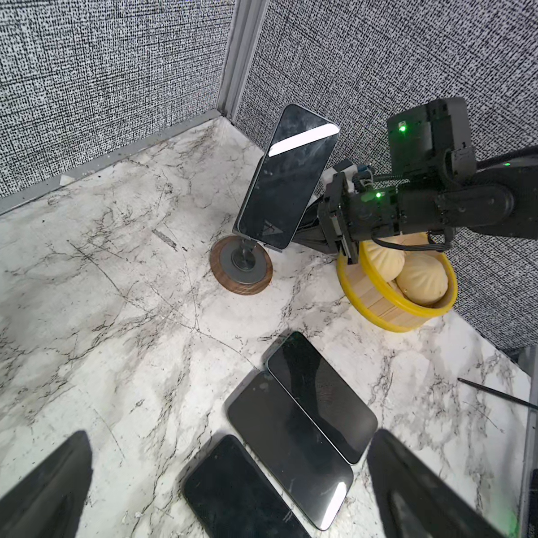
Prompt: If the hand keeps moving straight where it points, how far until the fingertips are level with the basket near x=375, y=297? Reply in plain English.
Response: For the fingertips to be even with the basket, the arm must advance 305 mm.

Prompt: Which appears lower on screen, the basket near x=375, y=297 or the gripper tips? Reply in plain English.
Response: The gripper tips are lower in the image.

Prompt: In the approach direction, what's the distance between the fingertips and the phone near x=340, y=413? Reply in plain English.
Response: Along where the gripper points, the separation between its tips and the phone near x=340, y=413 is 193 mm.

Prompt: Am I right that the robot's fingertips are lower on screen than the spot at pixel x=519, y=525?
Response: No.

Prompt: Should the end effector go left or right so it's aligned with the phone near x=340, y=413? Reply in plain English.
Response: Relative to my fingers, the phone near x=340, y=413 is on my right.

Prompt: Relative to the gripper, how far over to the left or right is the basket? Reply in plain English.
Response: Taken left-right from the claw, the basket is located 212 mm to the right.

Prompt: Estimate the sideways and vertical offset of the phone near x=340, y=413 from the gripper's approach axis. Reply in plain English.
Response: To center the phone near x=340, y=413 on the tool axis, the gripper moves 137 mm to the right and 214 mm down.

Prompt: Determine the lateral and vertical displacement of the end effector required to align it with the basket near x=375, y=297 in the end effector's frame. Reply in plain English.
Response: Aligning the claw with the basket near x=375, y=297 in the gripper's frame takes 212 mm to the right and 130 mm down.

